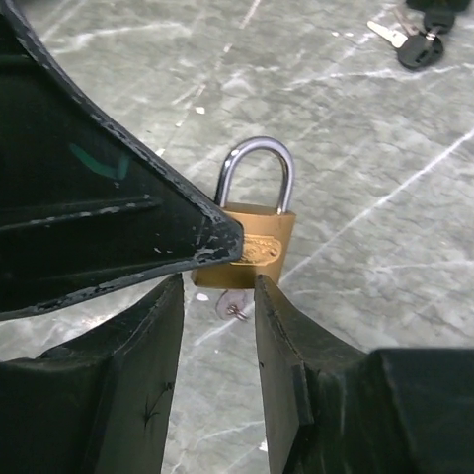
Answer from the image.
**Question:** In image terms, which way, left or right, should the gripper shift to go from the key at (420, 49) over to the steel shackle?
**Answer:** left

**Question:** If the image is given a quarter turn counterclockwise, would the brass padlock end up below or above the key at (420, 49)?
**Answer:** below

**Question:** Would the steel shackle need a longer hook than the key at (420, 49) to pull it in to the camera?
**Answer:** no

**Question:** Sorting by position in the frame with the highest in the image listed first, which of the key at (420, 49) or the brass padlock comes first?
**Answer:** the key

**Question:** If y coordinates were measured upward from the bottom edge of the photo, which of the steel shackle or the key at (420, 49) would have the smaller y?
**Answer:** the steel shackle

